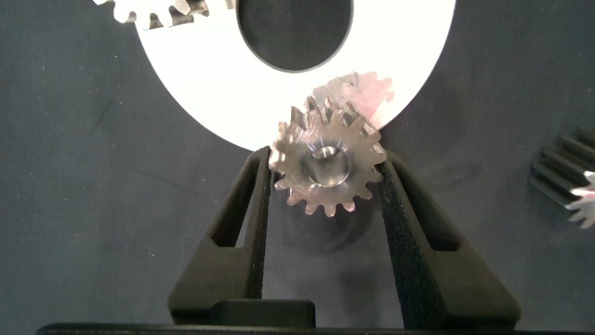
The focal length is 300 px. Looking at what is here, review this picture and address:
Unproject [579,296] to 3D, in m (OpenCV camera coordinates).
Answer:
(0.222, 0.102, 0.236)

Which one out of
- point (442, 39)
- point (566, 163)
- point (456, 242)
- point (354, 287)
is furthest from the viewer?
point (354, 287)

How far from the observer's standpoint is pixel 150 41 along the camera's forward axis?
0.430 feet

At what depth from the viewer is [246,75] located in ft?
0.45

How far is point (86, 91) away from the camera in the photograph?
5.72 inches

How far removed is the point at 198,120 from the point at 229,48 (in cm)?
3.8

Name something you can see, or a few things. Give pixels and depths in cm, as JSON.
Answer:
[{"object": "white plate", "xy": [214, 93], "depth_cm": 14.1}, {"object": "smaller gear", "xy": [327, 167], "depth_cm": 11.2}]

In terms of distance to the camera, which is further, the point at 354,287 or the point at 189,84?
the point at 354,287

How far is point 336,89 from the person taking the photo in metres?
0.14

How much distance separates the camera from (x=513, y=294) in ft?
0.77

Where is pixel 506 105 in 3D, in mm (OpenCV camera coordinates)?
(111, -33, 158)

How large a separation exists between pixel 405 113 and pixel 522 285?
0.18m

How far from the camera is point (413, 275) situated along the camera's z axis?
0.272ft

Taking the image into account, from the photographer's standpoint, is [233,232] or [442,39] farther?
[442,39]

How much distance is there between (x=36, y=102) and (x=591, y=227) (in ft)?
1.11

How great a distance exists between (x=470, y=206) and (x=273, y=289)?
14.5 centimetres

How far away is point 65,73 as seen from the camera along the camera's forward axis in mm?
141

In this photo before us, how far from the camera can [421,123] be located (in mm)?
161
